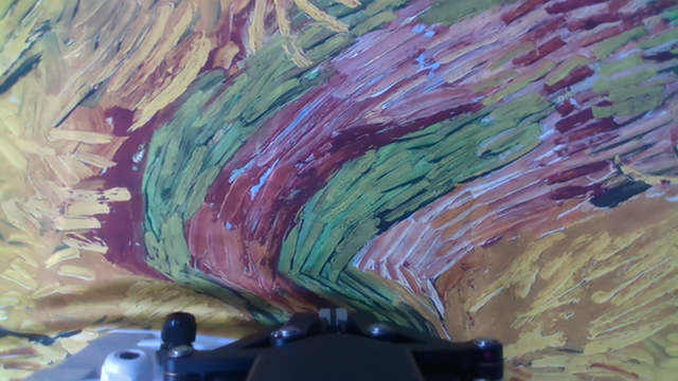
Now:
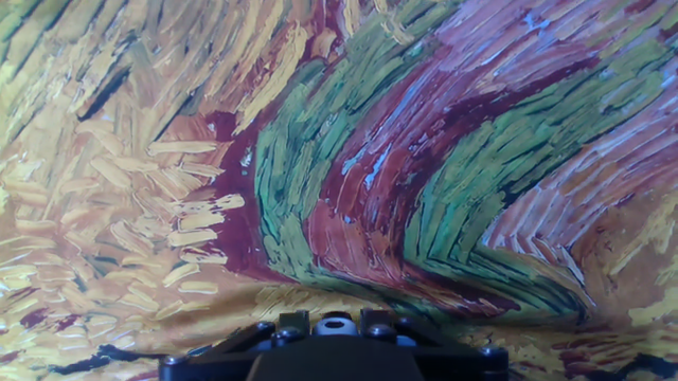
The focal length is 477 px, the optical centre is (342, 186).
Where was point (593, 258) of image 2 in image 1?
[456, 293]
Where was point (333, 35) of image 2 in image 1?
[236, 49]
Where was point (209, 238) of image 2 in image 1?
[92, 227]
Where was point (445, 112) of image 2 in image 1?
[333, 136]
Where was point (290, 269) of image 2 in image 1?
[167, 267]
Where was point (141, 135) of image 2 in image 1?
[43, 121]
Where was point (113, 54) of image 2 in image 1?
[27, 41]
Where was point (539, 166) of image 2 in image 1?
[415, 199]
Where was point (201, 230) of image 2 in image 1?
[86, 218]
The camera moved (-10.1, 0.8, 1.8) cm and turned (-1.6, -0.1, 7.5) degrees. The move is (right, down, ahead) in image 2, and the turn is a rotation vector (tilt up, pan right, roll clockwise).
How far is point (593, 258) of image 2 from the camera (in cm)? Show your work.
In image 1: (456, 293)
Lens distortion: small
With the camera's turn undone = (456, 293) rotated by (1.6, 0.1, -7.5) degrees = (468, 263)
Shift in x = 468 - 593 = -125 px
Pixels from centre = 468 - 342 = 126 px
Depth = (focal length * move right - pixels from centre * move ahead) / shift = (477 * (-10.1) - 126 * 1.8) / (-125) = (-4817.7 - 226.8) / (-125) = -5044.5 / (-125) = 40.4 cm
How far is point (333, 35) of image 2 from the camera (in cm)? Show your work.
In image 1: (236, 49)
Lens distortion: small
With the camera's turn undone = (236, 49) rotated by (1.6, 0.1, -7.5) degrees = (218, 50)
Shift in x = 218 - 333 = -115 px
Pixels from centre = 218 - 342 = -124 px
Depth = (focal length * move right - pixels from centre * move ahead) / shift = (477 * (-10.1) - (-124) * 1.8) / (-115) = (-4817.7 - (-223.2)) / (-115) = -4594.5 / (-115) = 40.0 cm
